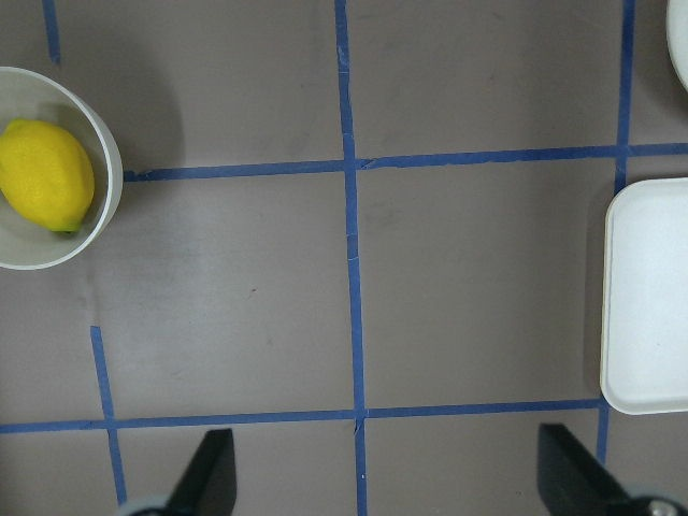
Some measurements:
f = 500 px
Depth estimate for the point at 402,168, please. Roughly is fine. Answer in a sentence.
The point at 402,168 sits about 44 centimeters away.
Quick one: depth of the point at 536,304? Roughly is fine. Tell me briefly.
Around 46 centimeters.
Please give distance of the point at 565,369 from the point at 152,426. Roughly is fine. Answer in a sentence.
I get 41 centimeters.
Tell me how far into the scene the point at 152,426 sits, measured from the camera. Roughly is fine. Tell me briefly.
About 49 centimeters.
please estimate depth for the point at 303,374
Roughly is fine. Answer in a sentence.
I'd say 48 centimeters.
